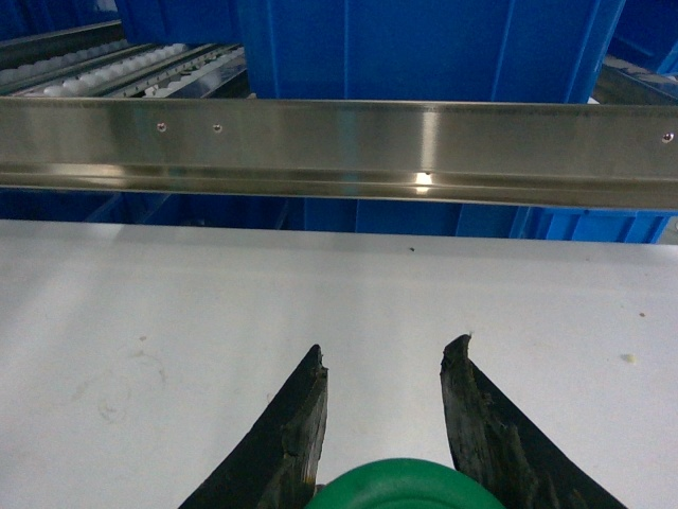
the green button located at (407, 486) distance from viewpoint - 7 centimeters
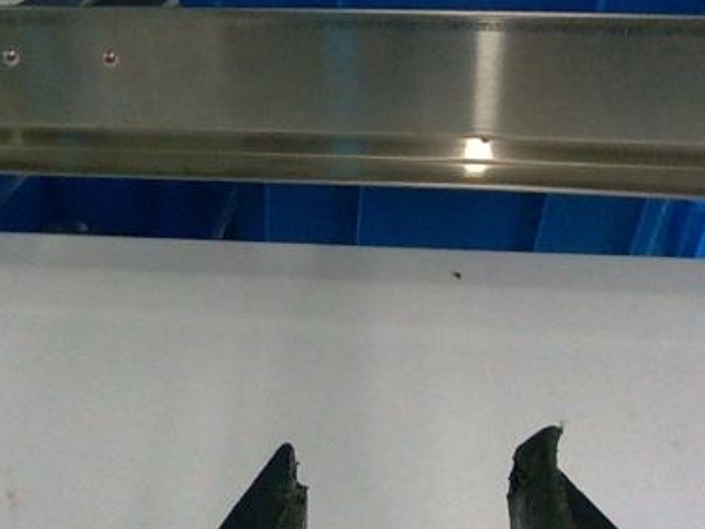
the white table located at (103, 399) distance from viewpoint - 42 centimeters
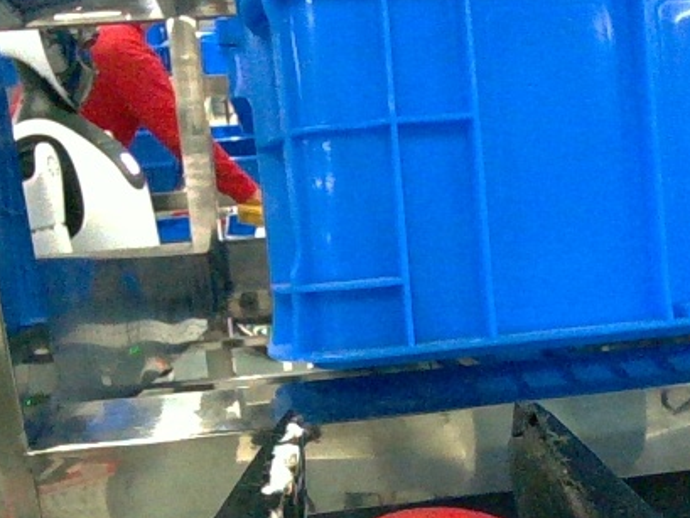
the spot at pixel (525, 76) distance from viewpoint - 23 centimeters
